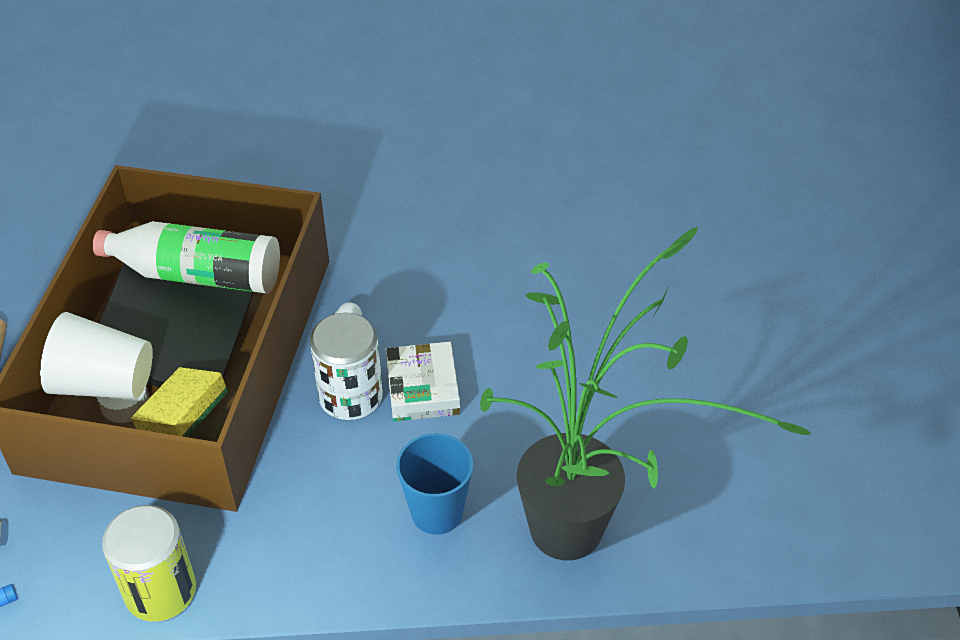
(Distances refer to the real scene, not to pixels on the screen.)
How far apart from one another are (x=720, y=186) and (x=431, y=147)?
0.40 meters

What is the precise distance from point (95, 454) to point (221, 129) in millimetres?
604

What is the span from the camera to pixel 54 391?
1.43m

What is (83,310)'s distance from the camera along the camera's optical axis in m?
1.58

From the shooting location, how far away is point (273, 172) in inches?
70.49

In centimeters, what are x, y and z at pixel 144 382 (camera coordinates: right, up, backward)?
(-37.0, -6.9, -146.5)

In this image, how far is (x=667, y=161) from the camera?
71.00 inches

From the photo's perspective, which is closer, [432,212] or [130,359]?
[130,359]

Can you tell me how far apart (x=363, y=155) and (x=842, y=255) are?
64.8 centimetres

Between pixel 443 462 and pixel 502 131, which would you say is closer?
pixel 443 462

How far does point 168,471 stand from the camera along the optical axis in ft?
4.60

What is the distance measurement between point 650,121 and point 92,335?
0.84 meters

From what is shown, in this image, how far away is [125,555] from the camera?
4.188ft

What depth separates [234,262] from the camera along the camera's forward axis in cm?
149.2

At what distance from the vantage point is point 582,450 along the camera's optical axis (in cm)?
119.4

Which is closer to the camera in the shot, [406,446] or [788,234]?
[406,446]

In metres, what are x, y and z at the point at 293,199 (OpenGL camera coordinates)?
(-0.225, 0.145, -1.601)
